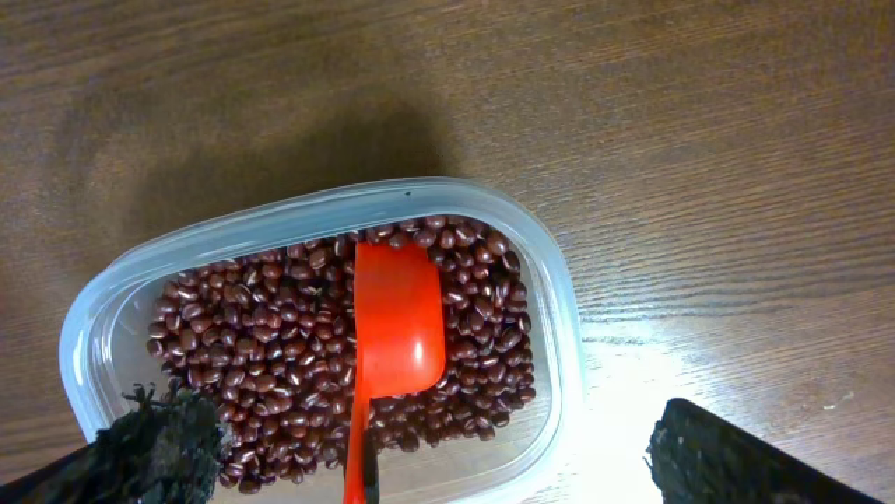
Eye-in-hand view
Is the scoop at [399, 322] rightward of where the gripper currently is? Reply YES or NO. NO
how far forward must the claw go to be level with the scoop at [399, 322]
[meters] 0.050 meters from the fingertips.
